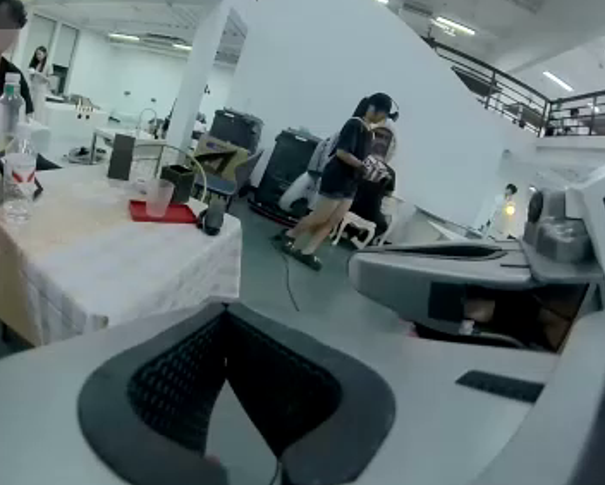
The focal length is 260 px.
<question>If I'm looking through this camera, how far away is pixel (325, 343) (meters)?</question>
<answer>Somewhere near 0.087 meters.</answer>
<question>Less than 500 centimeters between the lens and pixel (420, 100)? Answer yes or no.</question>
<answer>yes</answer>
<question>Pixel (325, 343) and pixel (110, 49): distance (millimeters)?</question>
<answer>roughly 6806 millimeters</answer>
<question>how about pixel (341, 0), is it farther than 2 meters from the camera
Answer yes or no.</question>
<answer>yes</answer>
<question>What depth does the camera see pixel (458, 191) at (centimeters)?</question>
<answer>Pixel (458, 191) sits about 348.1 centimeters away.</answer>
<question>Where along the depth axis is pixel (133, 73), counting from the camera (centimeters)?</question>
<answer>Pixel (133, 73) sits about 395.2 centimeters away.</answer>
